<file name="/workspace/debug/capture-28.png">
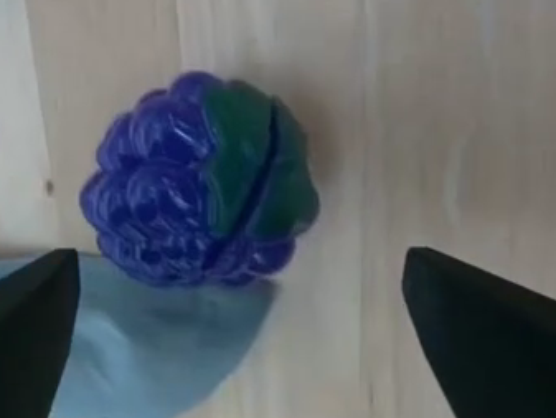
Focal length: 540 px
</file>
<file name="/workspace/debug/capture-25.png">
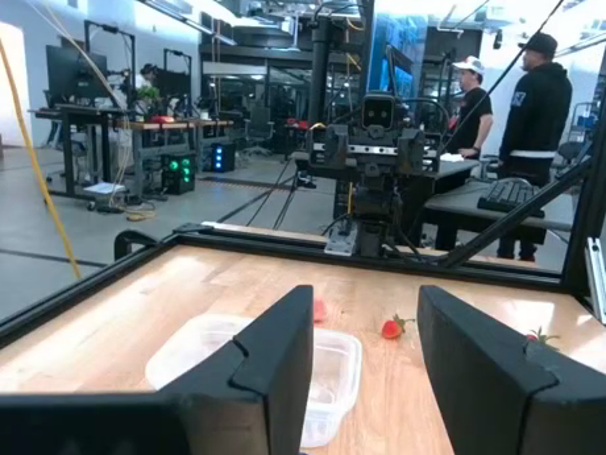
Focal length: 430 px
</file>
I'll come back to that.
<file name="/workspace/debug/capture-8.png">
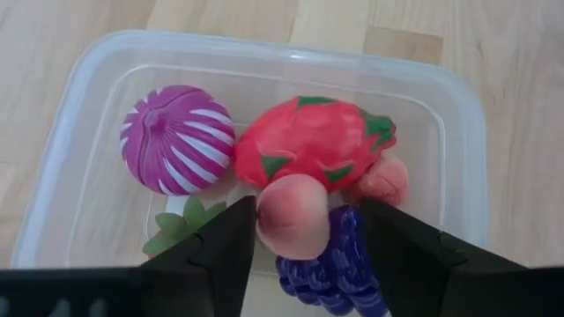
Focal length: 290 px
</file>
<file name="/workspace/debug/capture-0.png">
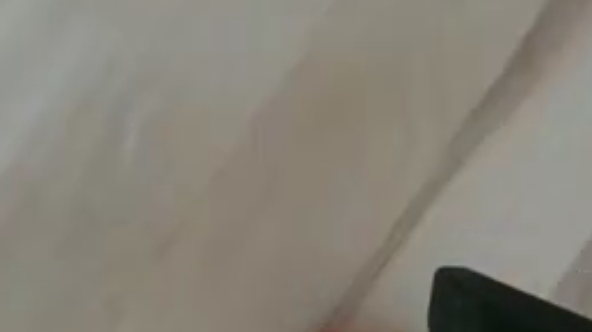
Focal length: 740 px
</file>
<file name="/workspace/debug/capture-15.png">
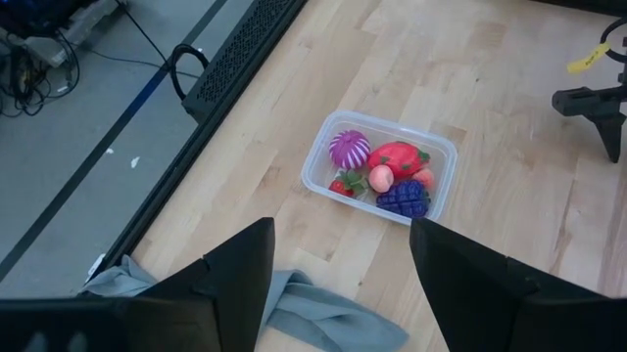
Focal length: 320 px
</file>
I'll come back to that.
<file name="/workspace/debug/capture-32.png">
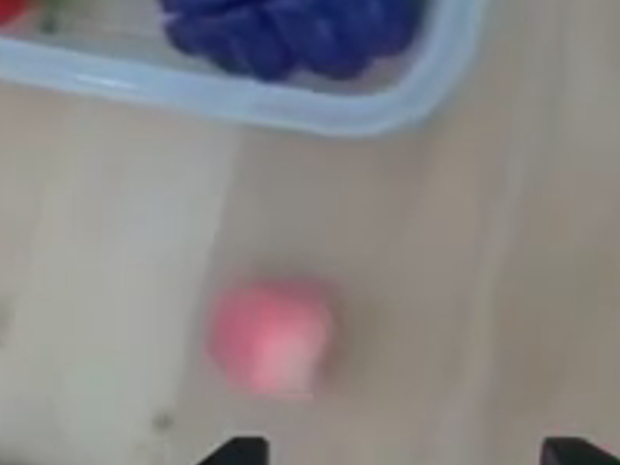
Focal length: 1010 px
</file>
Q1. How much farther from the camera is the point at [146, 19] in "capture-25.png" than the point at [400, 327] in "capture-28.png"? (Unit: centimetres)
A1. 485.3 centimeters

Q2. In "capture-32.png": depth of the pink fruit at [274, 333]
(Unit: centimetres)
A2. 23.9 centimeters

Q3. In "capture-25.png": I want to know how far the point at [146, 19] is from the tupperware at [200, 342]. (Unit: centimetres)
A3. 543.9 centimeters

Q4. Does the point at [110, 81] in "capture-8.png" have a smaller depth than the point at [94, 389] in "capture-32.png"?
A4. Yes

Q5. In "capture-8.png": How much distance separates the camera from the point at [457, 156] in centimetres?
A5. 16.4 centimeters

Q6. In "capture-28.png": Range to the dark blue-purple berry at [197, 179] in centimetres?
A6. 10.2 centimeters

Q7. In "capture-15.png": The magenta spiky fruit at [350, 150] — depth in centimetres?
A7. 41.4 centimeters

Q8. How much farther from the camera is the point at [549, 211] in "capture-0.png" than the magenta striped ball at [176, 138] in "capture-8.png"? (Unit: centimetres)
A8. 9.7 centimeters

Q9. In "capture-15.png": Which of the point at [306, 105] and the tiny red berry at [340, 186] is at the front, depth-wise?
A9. The tiny red berry at [340, 186]

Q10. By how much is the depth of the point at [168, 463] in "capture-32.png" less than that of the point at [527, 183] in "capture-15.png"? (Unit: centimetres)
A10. 15.0 centimeters

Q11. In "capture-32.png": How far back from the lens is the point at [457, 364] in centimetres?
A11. 25.0 centimeters

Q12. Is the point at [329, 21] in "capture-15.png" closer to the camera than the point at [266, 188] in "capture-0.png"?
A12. No

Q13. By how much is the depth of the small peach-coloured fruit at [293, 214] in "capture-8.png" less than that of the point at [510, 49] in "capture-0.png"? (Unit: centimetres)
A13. 11.3 centimeters

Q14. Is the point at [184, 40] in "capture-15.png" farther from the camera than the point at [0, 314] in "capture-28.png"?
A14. Yes

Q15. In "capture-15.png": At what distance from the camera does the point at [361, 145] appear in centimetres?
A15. 41.5 centimeters

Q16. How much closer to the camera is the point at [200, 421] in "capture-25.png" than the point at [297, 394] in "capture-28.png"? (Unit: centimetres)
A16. 12.7 centimeters

